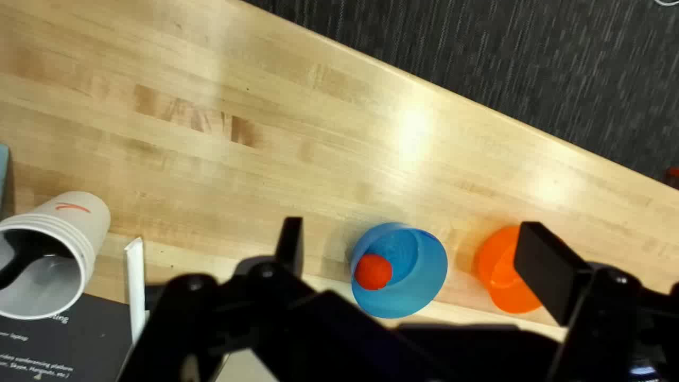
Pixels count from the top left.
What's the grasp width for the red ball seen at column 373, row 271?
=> 4.2 centimeters.
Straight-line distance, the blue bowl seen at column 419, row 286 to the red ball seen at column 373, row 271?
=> 8.5 centimeters.
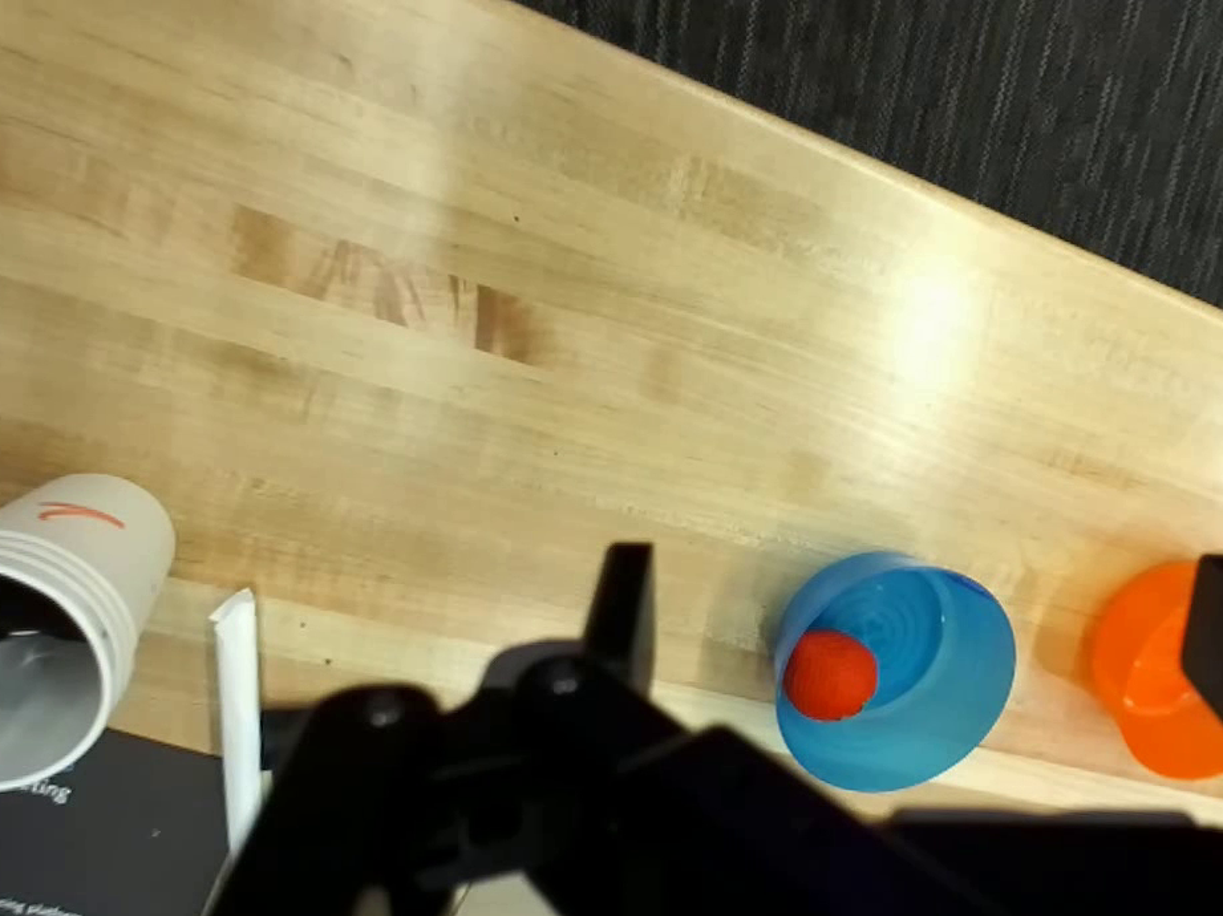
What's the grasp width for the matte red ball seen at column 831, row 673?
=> 4.1 centimeters.
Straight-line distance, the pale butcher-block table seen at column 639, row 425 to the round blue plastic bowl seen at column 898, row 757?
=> 21.3 centimeters.
